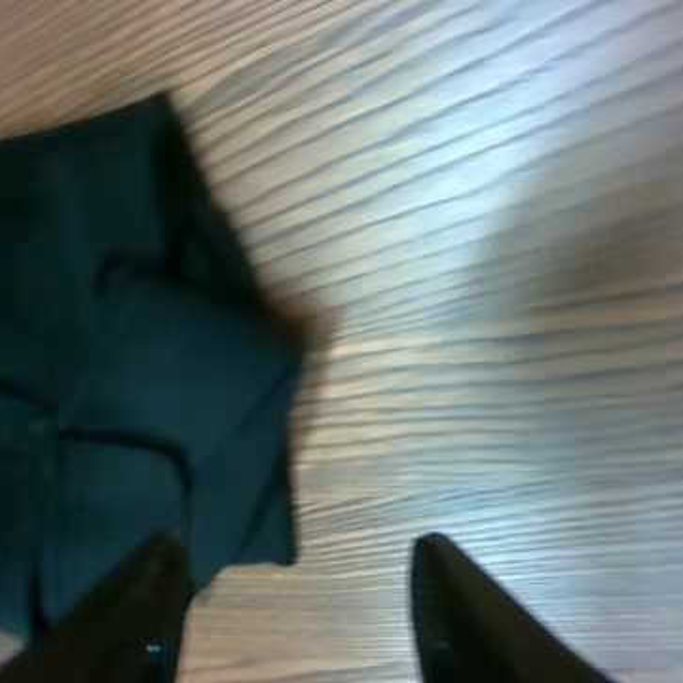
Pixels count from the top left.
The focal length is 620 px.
fingers to the dark fabric near [97, 359] forward along the approach axis (inches): 6.6
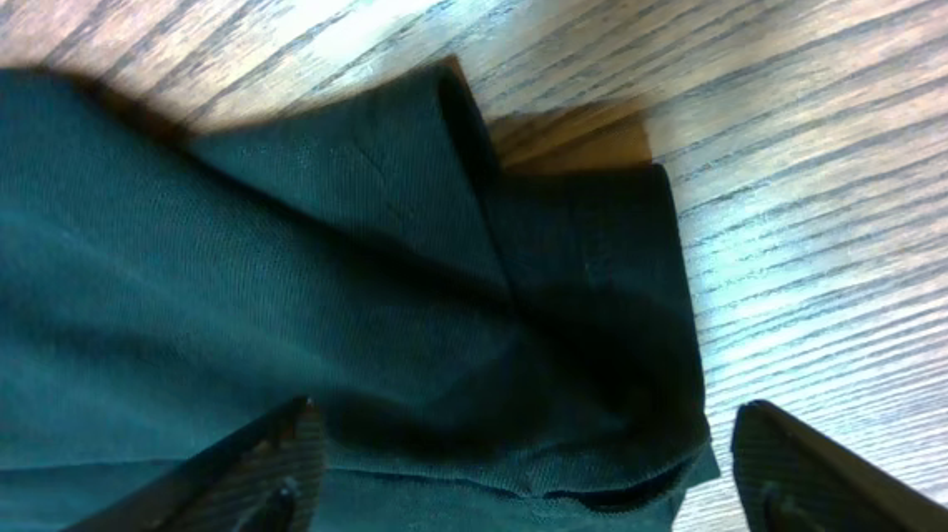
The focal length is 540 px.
fingers to the dark fabric near [311, 256] forward along the approach axis (inches): 1.9
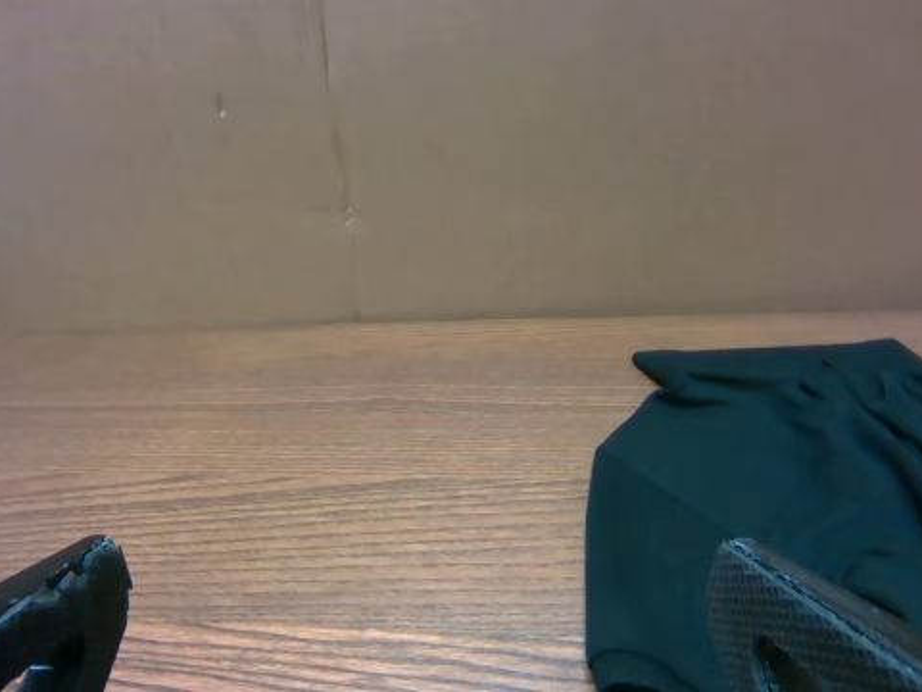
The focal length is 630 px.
fingers to the black cloth near [817, 450] forward along the approach axis (inches): 10.2
